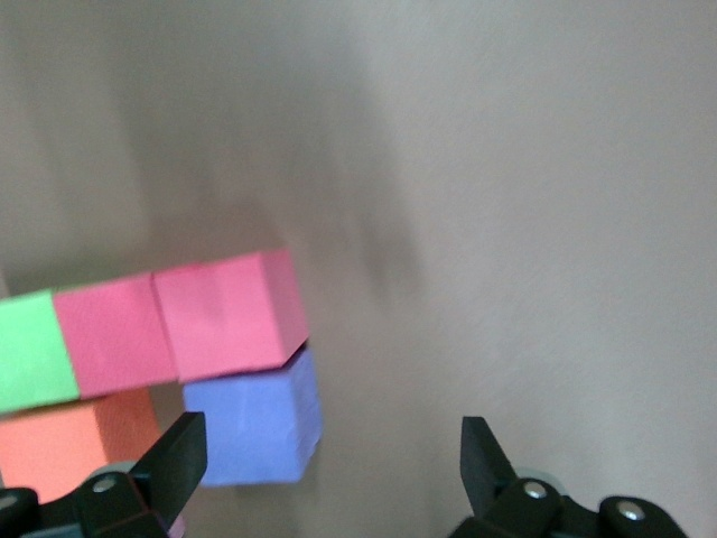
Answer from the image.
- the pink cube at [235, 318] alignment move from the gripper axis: left by 2.2 inches, up by 1.3 inches
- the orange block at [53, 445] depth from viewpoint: 9.5 inches
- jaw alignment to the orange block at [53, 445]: left by 6.4 inches, down by 1.6 inches
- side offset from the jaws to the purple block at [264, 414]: left by 1.6 inches
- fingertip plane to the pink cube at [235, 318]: 2.6 inches
